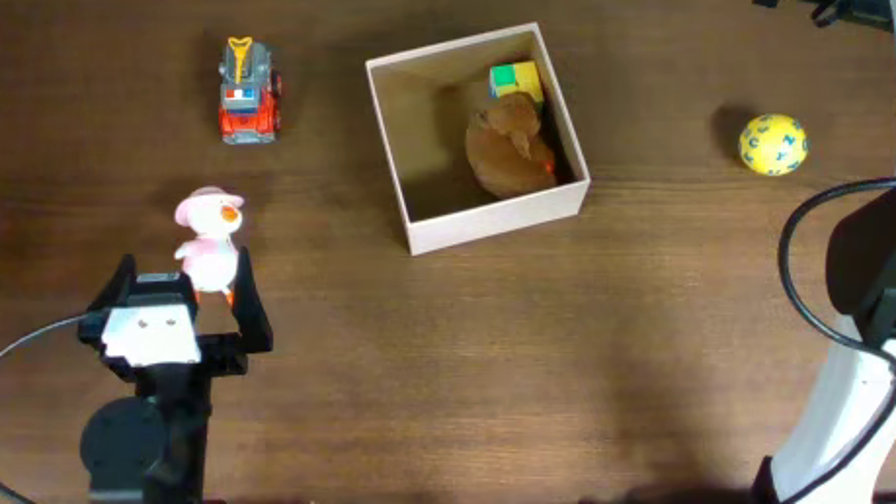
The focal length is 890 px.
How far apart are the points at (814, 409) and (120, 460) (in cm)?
48.7
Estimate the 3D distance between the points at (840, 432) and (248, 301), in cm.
44.7
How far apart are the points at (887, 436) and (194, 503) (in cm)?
50.2
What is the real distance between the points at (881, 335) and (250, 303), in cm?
45.4
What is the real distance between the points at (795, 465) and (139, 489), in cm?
47.0
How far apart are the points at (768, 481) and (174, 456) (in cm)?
45.9
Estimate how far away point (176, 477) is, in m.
0.624
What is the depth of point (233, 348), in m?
0.698
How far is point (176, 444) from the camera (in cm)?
60.9
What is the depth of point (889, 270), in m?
0.519
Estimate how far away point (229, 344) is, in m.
0.693
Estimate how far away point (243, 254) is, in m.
0.755
